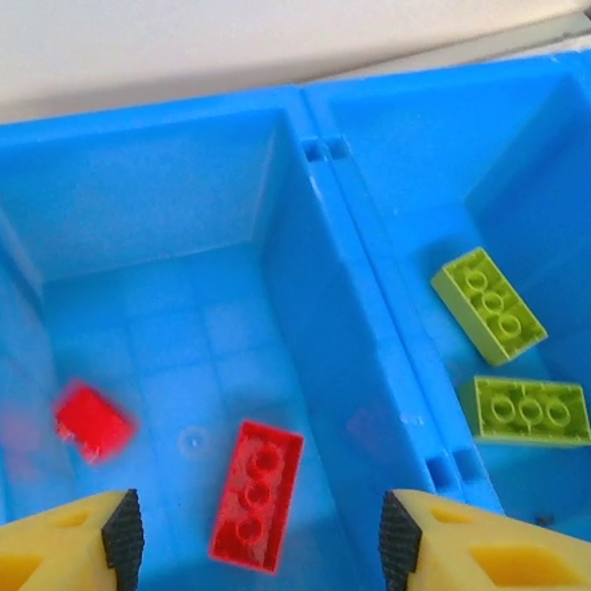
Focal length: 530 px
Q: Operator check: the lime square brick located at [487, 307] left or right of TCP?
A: Right
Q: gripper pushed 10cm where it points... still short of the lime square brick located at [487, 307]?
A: Yep
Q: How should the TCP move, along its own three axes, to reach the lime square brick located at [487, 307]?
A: 13.3cm to the right; 5.2cm down; 20.8cm forward
